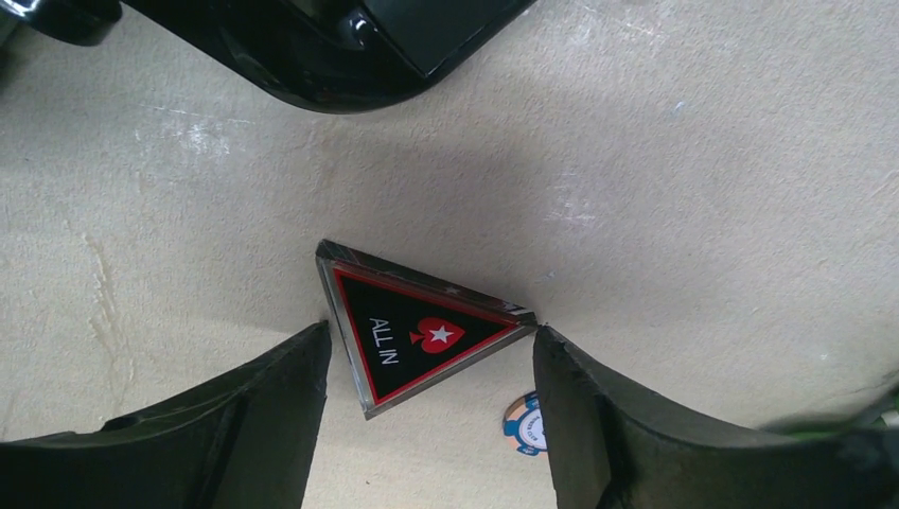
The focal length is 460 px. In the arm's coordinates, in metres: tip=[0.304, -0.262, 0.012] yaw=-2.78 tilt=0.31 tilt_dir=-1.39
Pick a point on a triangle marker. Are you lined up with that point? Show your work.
Triangle marker: pixel (422, 326)
Spot straight below the gripper: (431, 333)
Offset right in the image ≈ -0.003 m
Offset up in the image ≈ 0.007 m
Image right, in the arm's axes = (cos(yaw), sin(yaw)) = (cos(-2.78), sin(-2.78)) = (-0.935, -0.354)
Image up, in the arm's axes = (-sin(yaw), cos(yaw)) = (0.354, -0.935)
Move = offset right × image right + offset up × image up = -0.003 × (-0.935, -0.354) + 0.007 × (0.354, -0.935) = (0.005, -0.005) m
Target = tip + move = (0.304, -0.262) + (0.005, -0.005) = (0.309, -0.267) m
Distance to move = √(0.005² + (-0.005)²) = 0.007 m
Lined up (within 0.02 m)? 0.007 < 0.02, so yes
